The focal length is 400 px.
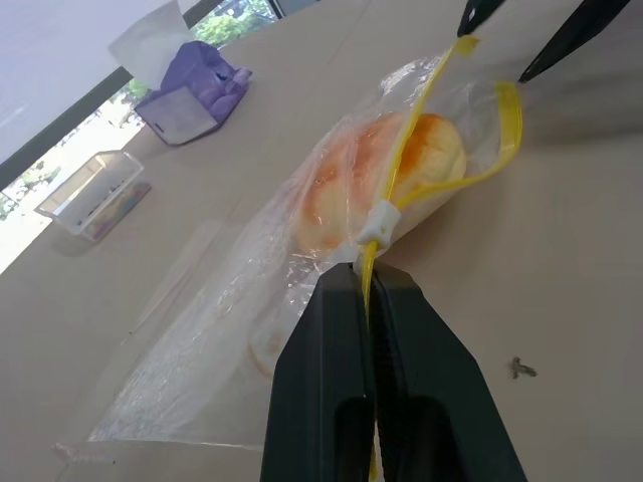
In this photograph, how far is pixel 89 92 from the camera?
69.2 cm

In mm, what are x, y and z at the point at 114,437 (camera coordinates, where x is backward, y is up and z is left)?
(-201, -99, 108)

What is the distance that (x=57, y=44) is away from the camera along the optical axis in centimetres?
65.5

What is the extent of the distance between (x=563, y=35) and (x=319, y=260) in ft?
0.500

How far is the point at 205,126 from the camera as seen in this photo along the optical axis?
1.435 feet

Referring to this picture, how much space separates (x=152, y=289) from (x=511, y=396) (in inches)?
9.50

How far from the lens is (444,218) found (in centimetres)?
18.3

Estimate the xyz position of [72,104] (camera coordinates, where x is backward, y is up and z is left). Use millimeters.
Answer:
(-673, 248, 435)

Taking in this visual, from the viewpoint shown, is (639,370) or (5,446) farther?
(5,446)

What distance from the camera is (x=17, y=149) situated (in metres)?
0.615

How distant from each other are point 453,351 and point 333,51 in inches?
16.52

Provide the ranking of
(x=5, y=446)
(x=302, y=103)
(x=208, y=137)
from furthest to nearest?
(x=208, y=137) → (x=302, y=103) → (x=5, y=446)

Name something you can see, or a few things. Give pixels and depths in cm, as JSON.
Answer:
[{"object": "white slider", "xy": [378, 224], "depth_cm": 9.3}]

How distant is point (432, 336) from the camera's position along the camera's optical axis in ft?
0.223

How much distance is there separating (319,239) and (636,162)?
128mm

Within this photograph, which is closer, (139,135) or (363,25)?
(363,25)

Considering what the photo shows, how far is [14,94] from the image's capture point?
613 millimetres

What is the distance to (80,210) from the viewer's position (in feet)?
1.325
